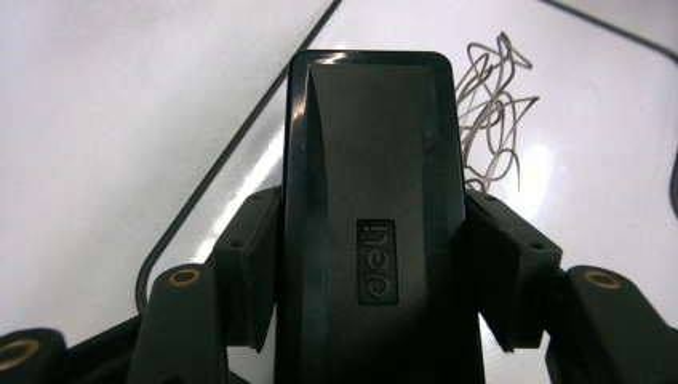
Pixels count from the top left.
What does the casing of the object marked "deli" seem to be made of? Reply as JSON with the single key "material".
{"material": "plastic"}
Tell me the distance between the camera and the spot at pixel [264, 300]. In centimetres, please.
7 centimetres.
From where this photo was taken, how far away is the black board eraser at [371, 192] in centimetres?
8 centimetres.
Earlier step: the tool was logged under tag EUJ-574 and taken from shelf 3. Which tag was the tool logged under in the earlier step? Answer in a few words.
Tag EUJ-574
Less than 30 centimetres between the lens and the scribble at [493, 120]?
Yes.
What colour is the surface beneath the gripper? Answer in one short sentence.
The surface is white.
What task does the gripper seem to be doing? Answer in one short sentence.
It seems to be using a board eraser to wipe a scribble off the surface.
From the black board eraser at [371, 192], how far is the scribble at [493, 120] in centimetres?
9 centimetres.
